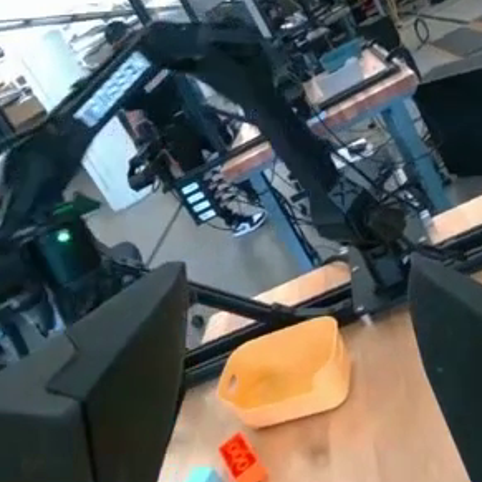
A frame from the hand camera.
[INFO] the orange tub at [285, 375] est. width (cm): 11.0
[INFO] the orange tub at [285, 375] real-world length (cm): 16.2
